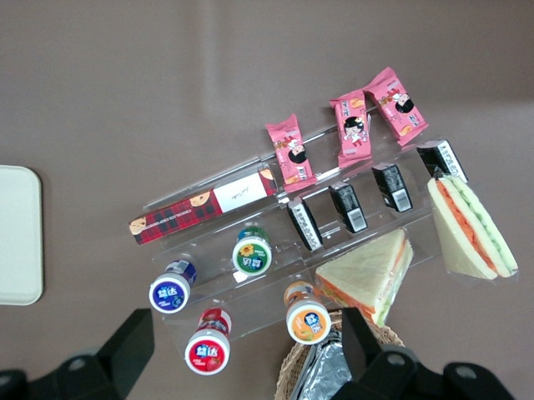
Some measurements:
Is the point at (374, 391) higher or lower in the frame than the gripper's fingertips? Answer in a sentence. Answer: In the frame, the point at (374, 391) appears lower than the gripper's fingertips.
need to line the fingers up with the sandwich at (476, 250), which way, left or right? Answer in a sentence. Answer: Relative to the gripper, the sandwich at (476, 250) is on the right.
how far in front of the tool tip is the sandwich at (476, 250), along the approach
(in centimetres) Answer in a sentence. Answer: The approach-axis offset between the TCP and the sandwich at (476, 250) is 24.1 cm.
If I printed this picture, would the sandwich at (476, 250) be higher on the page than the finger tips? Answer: Yes.
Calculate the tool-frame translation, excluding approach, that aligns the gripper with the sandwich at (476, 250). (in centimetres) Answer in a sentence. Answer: The alignment correction needed for the sandwich at (476, 250) in the gripper's own frame is 26.4 cm to the right and 4.0 cm down.
